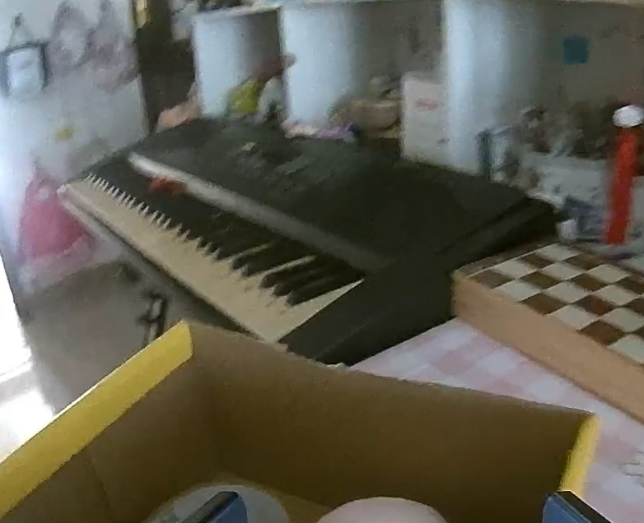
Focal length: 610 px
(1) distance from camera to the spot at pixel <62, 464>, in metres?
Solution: That's 0.282 metres.
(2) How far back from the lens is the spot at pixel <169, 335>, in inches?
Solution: 13.9 inches or so.
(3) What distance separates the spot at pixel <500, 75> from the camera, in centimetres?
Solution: About 79.9 centimetres from the camera.
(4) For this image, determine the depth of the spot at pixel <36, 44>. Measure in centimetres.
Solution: The camera is 214.5 centimetres from the spot at pixel <36, 44>.
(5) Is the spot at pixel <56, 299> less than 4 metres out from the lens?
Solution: yes
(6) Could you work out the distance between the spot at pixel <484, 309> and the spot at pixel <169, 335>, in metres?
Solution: approx 0.290 metres
